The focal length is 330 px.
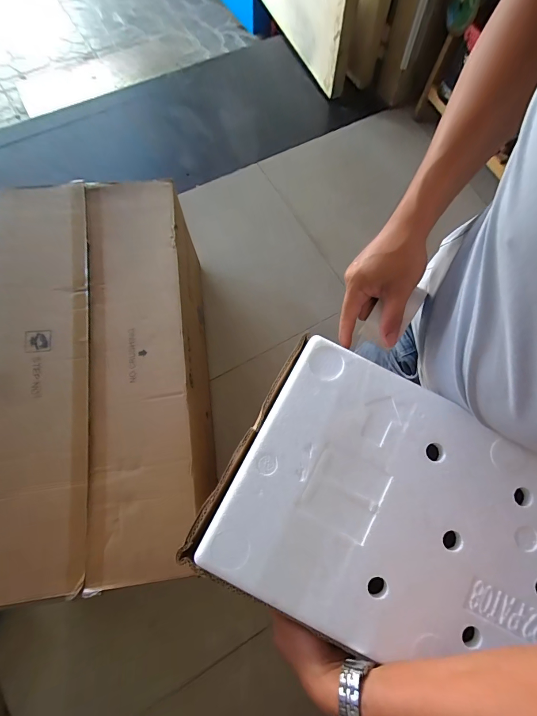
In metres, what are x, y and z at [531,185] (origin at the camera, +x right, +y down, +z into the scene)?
(0.160, -0.099, 0.208)

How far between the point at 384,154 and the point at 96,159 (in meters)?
0.960

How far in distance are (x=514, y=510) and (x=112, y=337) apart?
704mm

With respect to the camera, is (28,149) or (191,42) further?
(191,42)

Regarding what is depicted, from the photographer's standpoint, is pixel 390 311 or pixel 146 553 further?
pixel 146 553

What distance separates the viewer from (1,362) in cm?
65.1

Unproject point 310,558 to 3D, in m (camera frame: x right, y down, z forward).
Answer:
(0.044, 0.207, 0.298)

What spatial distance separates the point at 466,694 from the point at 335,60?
160.0 cm

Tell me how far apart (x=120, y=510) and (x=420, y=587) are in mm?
483

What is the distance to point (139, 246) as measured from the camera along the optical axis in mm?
763

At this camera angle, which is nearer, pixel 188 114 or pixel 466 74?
pixel 466 74

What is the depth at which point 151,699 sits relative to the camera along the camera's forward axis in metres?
0.610

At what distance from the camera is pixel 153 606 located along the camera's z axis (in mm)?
678

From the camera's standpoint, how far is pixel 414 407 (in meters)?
0.354

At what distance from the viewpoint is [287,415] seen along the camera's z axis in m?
0.355

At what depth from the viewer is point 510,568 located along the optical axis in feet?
0.952

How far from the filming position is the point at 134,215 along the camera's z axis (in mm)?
789

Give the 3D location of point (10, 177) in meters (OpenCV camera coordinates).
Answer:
(-0.794, -0.529, 1.207)

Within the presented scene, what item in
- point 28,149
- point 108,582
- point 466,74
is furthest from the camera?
point 28,149

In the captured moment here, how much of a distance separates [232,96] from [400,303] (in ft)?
4.313

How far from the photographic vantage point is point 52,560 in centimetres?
50.5

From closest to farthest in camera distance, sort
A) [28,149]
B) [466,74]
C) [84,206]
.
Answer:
1. [466,74]
2. [84,206]
3. [28,149]

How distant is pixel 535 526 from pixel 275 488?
28.5 cm
